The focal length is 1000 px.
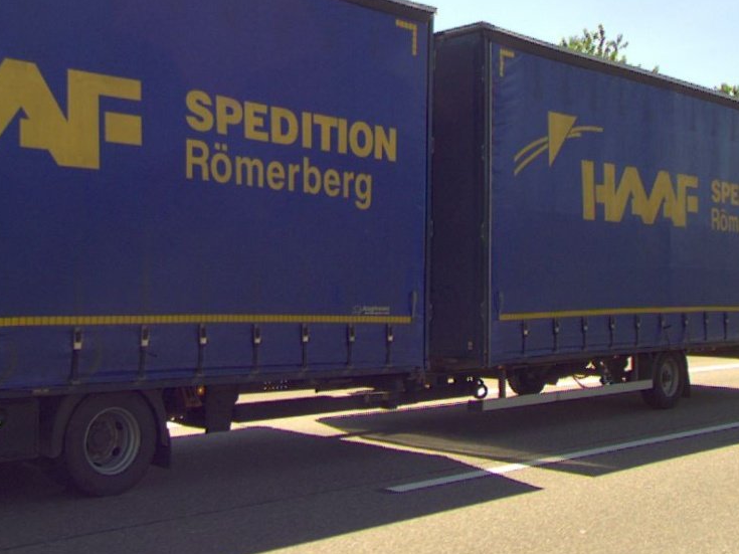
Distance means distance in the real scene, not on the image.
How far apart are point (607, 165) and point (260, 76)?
17.0 ft

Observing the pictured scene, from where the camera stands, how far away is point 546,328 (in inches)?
420

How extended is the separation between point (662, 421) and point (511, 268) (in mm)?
2630

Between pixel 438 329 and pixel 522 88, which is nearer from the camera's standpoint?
pixel 438 329

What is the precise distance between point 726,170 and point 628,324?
3.20 metres

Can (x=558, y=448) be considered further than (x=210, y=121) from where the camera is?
Yes

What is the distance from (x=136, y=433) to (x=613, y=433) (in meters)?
5.13

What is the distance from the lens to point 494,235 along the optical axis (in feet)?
33.3

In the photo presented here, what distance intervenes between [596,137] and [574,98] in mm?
557

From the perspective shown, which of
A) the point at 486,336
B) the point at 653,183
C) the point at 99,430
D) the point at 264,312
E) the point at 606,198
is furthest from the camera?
the point at 653,183

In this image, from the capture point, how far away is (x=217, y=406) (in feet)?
28.5

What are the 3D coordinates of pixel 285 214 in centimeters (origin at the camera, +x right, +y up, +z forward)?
(-69, 48, 791)

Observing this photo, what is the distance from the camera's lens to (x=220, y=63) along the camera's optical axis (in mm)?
7445

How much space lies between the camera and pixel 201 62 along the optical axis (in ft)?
24.0

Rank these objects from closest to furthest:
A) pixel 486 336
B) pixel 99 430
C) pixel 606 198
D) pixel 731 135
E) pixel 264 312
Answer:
pixel 99 430
pixel 264 312
pixel 486 336
pixel 606 198
pixel 731 135

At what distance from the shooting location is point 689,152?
1295 cm

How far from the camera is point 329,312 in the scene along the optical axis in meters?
8.31

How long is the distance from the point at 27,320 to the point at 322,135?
3.06 m

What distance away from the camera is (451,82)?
373 inches

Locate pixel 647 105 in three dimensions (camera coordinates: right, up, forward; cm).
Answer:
(323, 195, 1228)

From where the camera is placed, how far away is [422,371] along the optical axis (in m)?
9.41

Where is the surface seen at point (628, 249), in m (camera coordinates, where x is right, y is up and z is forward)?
(2.94, 0.31, 11.93)

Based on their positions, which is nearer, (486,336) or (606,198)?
(486,336)
